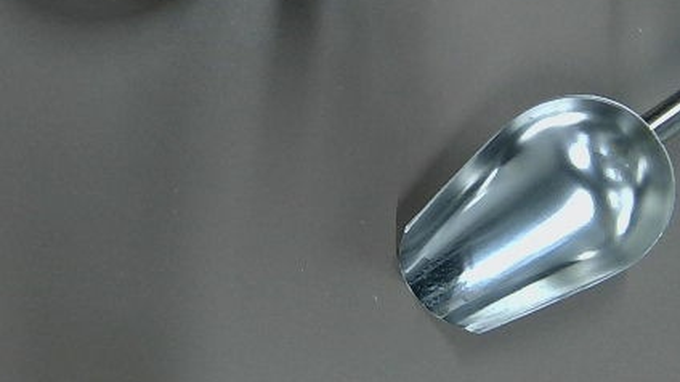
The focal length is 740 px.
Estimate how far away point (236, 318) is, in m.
0.407
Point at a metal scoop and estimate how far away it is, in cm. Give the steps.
Pixel: (562, 201)
Endpoints: (572, 96), (645, 252)
Size in the image = sqrt((645 - 572)**2 + (252 - 96)**2) = 172 px
True size ~ 9.0 cm
Depth = focal length * true size / size in the image = 740 * 9.0 / 172 = 38.7 cm
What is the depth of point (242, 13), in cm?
42.9
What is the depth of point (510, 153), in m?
0.397
